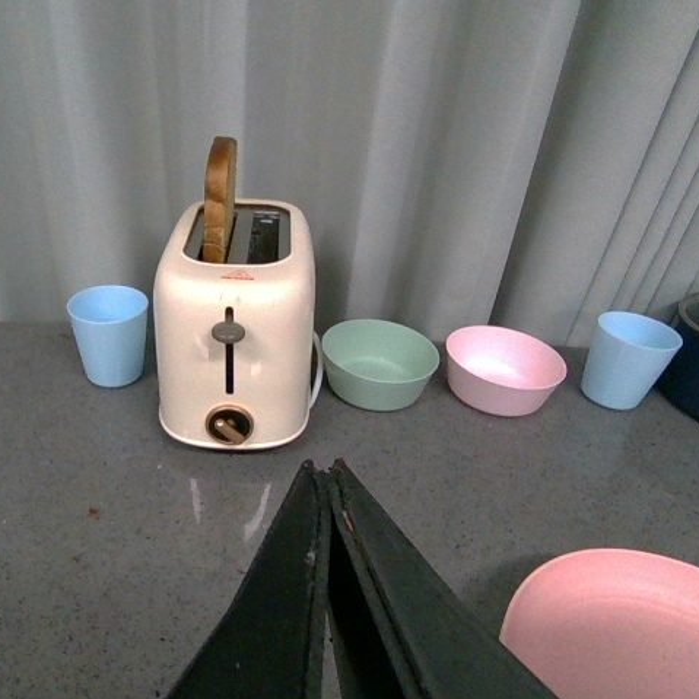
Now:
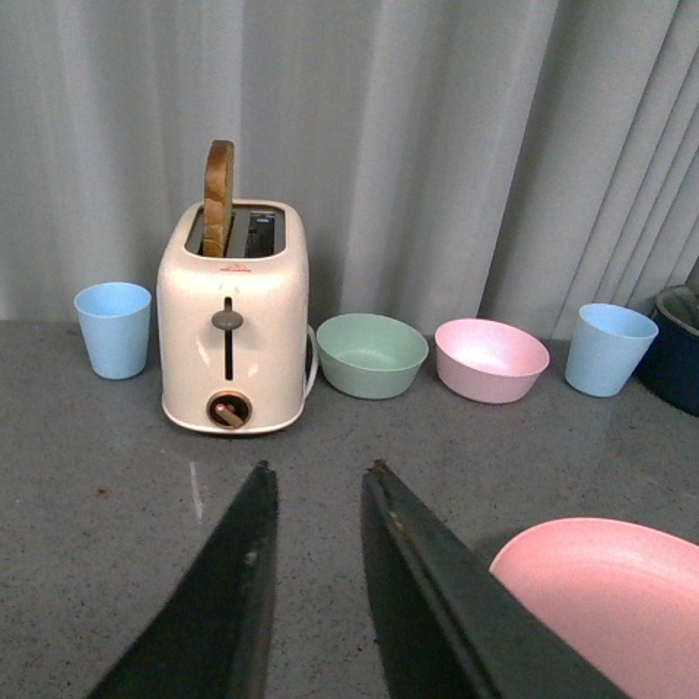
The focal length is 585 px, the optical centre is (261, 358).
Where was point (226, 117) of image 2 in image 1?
[229, 113]
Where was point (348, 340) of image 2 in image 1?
[354, 348]
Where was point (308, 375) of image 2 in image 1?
[313, 386]
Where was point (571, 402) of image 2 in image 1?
[588, 415]
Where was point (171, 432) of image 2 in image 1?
[168, 446]
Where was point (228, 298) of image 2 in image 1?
[229, 308]
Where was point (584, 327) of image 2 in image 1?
[603, 337]
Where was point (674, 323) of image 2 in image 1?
[697, 332]
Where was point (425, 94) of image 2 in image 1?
[439, 89]
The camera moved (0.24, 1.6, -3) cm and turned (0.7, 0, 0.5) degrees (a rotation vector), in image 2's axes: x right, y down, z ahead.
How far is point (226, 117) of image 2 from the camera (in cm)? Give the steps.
Same point in image 1: (229, 113)
Lens distortion: small
Without the rotation = (229, 113) rotated by (-0.7, 0, -0.5) degrees = (227, 122)
Parallax in y = 122 - 117 = 5 px, too small to triangulate
Depth ≈ 60.2 cm
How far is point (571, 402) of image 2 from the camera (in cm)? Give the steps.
Same point in image 1: (588, 415)
Lens distortion: small
Without the rotation = (588, 415) rotated by (-0.7, 0, -0.5) degrees = (589, 419)
Parallax in x = 589 - 571 = 18 px
Pixels from centre = 589 - 261 = 328 px
Depth = (focal length · move right - pixels from centre · move ahead) / parallax = (585 · 0.24 - 328 · (-3)) / 18 = (140.4 - (-984)) / 18 = 1124.4 / 18 = 62.5 cm
